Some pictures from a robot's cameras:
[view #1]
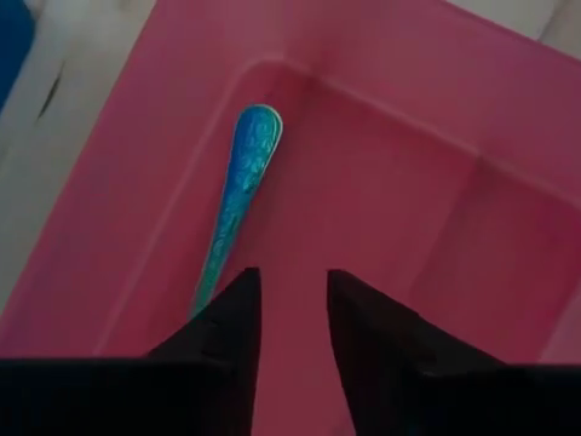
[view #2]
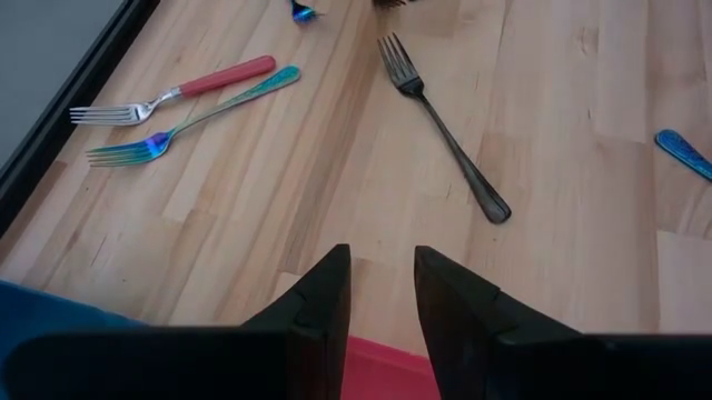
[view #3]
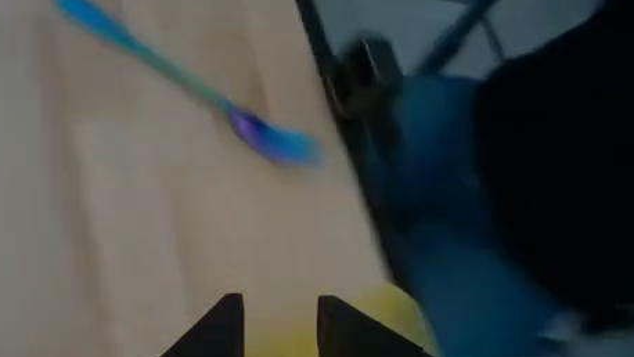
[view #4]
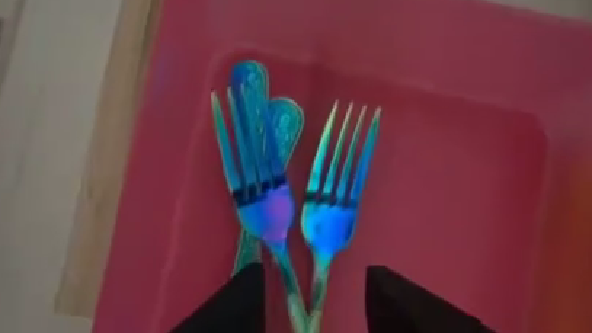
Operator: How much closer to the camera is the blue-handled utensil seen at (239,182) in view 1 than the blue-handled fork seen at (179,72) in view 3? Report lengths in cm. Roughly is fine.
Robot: 14
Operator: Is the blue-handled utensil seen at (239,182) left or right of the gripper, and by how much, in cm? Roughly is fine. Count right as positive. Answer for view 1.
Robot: -2
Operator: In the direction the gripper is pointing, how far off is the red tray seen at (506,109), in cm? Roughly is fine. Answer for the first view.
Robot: 8
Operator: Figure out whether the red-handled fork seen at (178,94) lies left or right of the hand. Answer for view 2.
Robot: left
